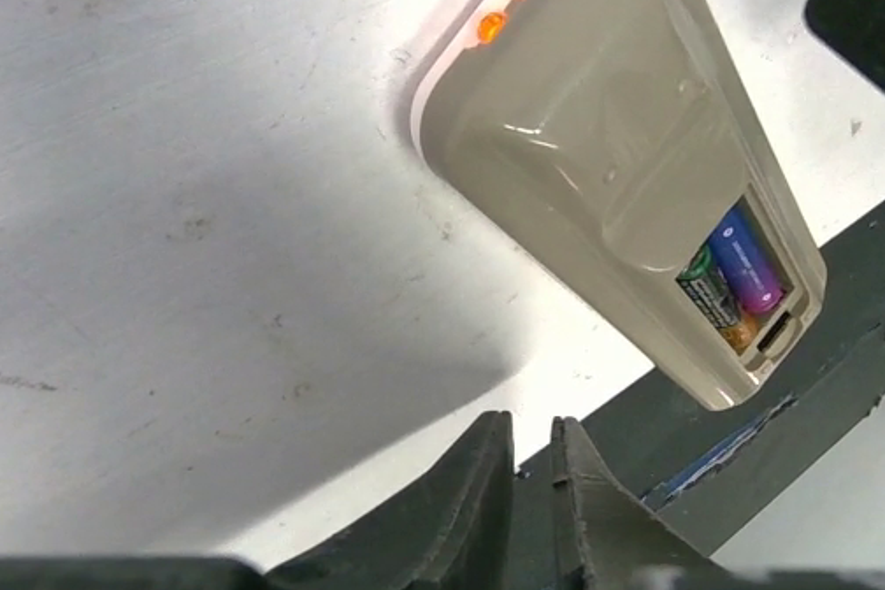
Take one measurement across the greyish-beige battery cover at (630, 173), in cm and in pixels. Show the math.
True size: about 4.9 cm
Edge pixels: (548, 268), (729, 60)
Apparent size = sqrt((729 - 548)^2 + (268 - 60)^2) = 276 px
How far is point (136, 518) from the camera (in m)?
0.121
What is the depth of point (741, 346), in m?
0.179
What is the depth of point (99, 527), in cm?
11.7
